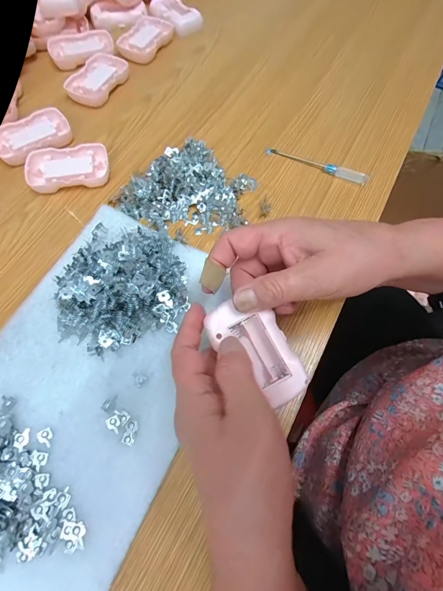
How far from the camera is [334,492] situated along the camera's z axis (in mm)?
269

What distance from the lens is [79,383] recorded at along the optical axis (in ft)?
0.81

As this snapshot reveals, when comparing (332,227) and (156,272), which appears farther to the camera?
(156,272)

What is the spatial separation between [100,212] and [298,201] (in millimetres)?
224

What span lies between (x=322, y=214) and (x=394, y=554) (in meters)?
0.31

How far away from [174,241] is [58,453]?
8.14 inches

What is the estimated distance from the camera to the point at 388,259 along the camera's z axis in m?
0.20

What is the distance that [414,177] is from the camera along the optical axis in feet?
2.79

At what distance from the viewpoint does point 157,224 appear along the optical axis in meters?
0.32

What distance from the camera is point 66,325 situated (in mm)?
257

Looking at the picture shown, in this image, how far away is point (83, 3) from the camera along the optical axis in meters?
0.44

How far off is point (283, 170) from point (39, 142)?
0.961ft

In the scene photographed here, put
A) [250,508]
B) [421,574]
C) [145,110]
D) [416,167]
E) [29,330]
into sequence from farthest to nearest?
[416,167] → [145,110] → [29,330] → [421,574] → [250,508]

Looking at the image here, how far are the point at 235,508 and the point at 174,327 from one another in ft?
0.49

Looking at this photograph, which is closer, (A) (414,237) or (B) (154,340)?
(A) (414,237)

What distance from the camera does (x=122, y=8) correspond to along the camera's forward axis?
466 mm

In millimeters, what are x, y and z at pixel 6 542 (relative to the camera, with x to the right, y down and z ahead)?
(-149, 171, 203)

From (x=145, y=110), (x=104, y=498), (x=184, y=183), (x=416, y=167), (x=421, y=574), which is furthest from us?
(x=416, y=167)

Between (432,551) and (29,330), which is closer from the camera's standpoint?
(432,551)

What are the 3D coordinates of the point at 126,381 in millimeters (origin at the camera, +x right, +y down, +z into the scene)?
(-81, 73, 248)

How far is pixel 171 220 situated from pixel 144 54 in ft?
0.96

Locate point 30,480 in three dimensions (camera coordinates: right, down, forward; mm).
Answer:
(-142, 138, 219)

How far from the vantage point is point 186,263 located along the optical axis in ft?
0.97
